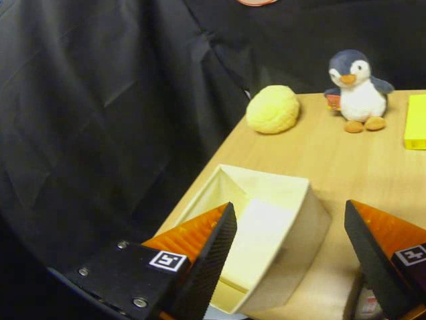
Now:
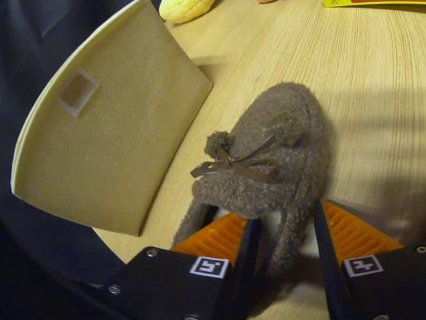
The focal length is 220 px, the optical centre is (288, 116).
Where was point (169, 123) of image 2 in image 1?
[312, 255]
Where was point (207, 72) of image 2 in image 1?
[322, 206]
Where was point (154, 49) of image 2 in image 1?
[312, 217]
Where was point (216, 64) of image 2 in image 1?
[328, 200]
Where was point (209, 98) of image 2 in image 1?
[331, 232]
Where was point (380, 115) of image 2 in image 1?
out of view
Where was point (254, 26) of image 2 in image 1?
[351, 162]
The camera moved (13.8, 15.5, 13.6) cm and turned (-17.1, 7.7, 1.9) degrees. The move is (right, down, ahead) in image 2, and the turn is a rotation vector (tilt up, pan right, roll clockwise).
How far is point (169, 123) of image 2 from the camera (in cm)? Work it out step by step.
Same point in image 1: (312, 255)
Lens distortion: too large to triangulate
Depth ~ 22.5 cm
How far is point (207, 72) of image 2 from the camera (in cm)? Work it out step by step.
Same point in image 1: (322, 206)
Lens distortion: too large to triangulate
Depth ~ 31.5 cm
